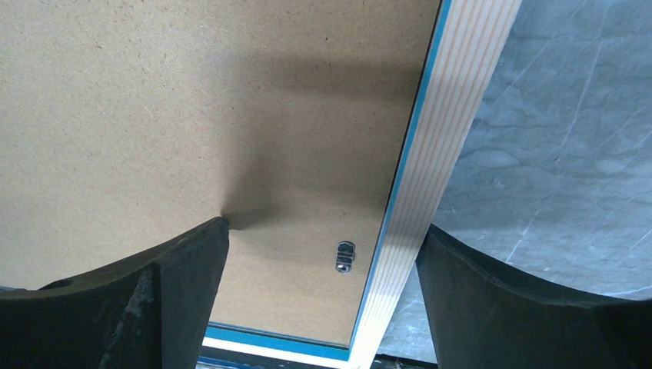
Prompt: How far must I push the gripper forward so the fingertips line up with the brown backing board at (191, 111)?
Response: 1.5 cm

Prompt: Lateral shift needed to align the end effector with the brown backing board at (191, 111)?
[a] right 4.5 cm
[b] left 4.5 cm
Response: [b] left 4.5 cm

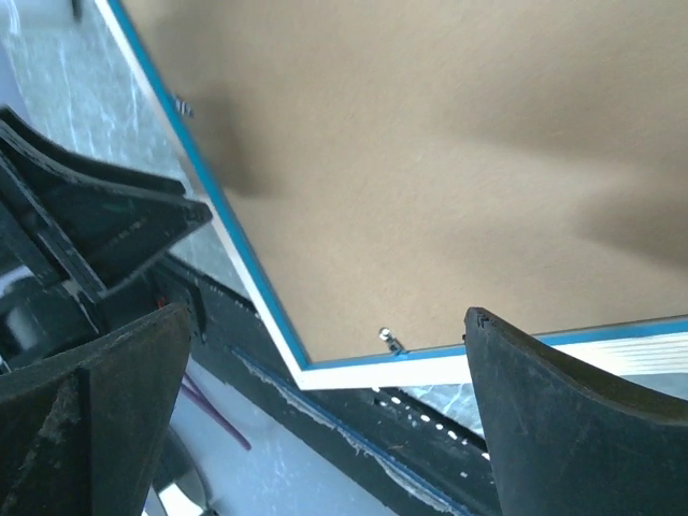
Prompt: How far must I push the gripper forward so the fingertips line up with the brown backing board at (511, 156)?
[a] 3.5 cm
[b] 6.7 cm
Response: [b] 6.7 cm

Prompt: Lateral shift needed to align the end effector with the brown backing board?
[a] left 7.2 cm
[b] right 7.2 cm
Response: [b] right 7.2 cm

